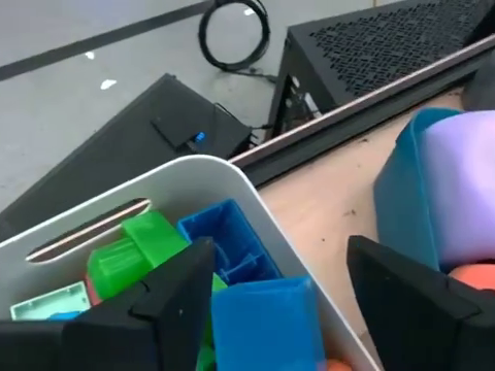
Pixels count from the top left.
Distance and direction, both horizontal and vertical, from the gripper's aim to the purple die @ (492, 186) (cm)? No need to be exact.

Right by 10 centimeters; up by 0 centimeters.

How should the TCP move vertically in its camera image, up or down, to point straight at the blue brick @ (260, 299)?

Down.

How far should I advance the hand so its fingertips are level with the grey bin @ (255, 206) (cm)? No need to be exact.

4 centimeters.

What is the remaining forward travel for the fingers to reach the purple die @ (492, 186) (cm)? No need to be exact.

5 centimeters.

